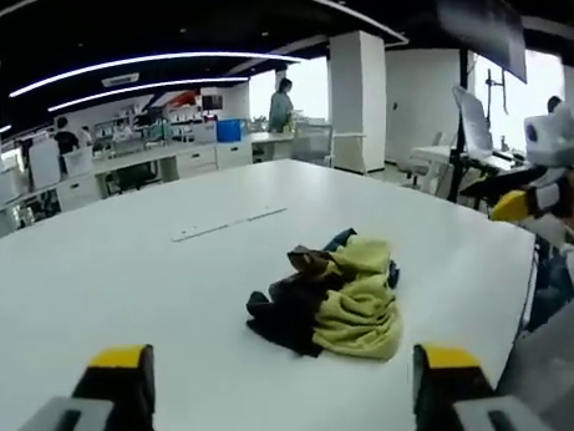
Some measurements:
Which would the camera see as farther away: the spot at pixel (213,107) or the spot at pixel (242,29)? spot at pixel (213,107)
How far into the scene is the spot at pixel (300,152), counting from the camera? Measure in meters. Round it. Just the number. 2.9
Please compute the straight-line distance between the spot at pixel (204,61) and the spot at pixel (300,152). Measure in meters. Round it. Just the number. 4.7
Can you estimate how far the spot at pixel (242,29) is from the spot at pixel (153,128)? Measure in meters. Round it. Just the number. 2.9
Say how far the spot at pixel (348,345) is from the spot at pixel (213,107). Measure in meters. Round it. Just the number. 5.8
